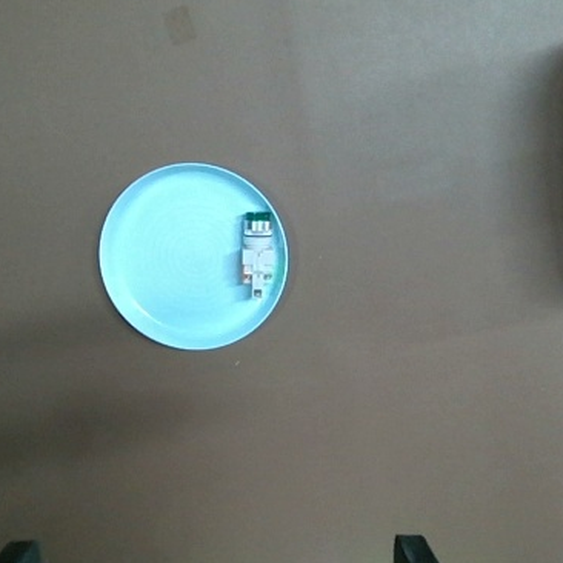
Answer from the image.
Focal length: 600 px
1. Give me the width of the blue plate, please. Tell me briefly.
186 millimetres or so.
2. please estimate depth for the blue plate
Tell me briefly.
The camera is 596 millimetres from the blue plate.
